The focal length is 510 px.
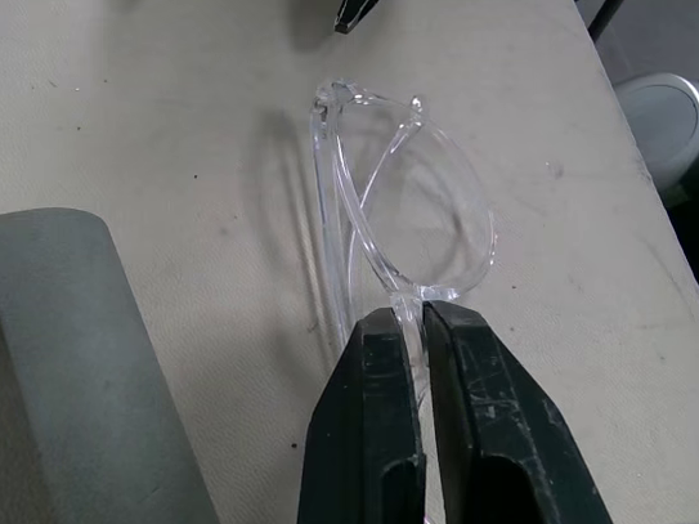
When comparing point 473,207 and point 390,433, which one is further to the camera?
point 473,207

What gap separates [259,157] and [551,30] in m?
0.120

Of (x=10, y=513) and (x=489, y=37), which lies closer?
(x=10, y=513)

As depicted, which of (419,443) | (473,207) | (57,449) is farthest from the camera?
(473,207)

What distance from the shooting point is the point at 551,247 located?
15.2 centimetres

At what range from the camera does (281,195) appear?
0.462 feet

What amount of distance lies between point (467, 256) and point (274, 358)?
61mm

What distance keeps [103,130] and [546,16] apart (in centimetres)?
15.7

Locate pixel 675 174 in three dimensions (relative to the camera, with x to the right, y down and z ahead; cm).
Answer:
(19.0, -5.1, 28.9)

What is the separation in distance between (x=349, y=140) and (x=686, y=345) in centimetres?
11.8

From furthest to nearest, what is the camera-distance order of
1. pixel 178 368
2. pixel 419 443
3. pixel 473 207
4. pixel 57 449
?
1. pixel 473 207
2. pixel 178 368
3. pixel 57 449
4. pixel 419 443

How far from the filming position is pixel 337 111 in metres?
0.150

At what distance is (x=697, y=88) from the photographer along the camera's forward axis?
28.6 cm

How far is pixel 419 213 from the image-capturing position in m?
0.145

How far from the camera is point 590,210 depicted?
0.522ft

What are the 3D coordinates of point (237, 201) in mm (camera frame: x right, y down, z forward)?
(-30, -16, 138)

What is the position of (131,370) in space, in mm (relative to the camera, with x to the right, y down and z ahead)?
(-39, 19, 90)

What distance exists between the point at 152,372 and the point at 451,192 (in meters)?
0.097

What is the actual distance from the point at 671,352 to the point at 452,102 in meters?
0.102

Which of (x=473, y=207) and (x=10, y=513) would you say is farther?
(x=473, y=207)

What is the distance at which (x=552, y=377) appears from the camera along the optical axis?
138 mm

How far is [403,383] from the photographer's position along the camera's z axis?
0.071 m

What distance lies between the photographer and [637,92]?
1.014ft
